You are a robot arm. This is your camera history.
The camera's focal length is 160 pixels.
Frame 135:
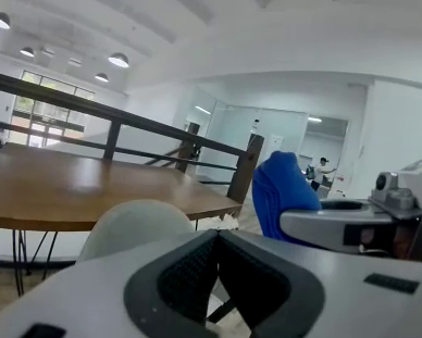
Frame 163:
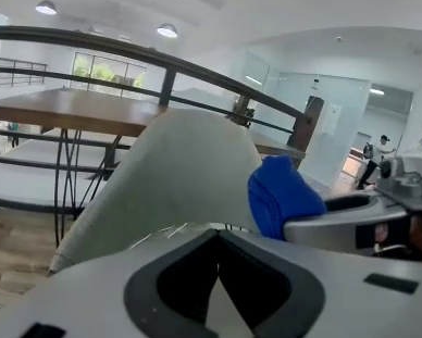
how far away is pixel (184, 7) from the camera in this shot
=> 3.2m
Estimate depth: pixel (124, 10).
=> 3.0m
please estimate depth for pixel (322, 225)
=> 0.1m
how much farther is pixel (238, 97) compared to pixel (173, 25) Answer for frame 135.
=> 1.3m
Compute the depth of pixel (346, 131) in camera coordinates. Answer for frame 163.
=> 2.7m
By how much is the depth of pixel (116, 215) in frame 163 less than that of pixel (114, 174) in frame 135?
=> 0.4m
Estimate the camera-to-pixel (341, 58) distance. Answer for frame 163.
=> 2.3m
